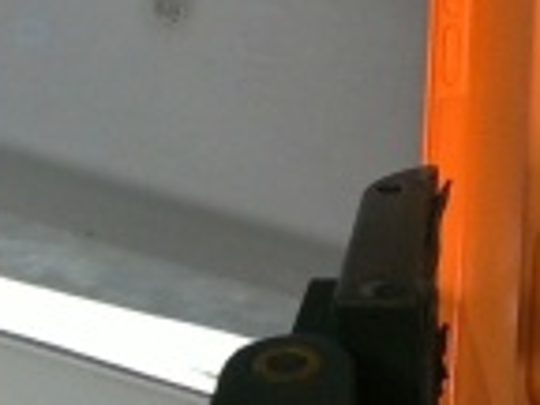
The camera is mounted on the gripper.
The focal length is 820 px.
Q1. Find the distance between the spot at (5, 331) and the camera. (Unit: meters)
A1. ~0.204 m

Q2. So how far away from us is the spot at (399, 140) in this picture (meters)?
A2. ~0.173 m

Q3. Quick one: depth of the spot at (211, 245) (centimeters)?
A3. ~18.8 cm

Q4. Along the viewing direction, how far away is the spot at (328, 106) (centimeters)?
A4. ~17.7 cm

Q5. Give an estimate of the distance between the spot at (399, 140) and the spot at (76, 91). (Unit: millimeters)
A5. ~72 mm

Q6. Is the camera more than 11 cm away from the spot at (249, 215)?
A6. yes

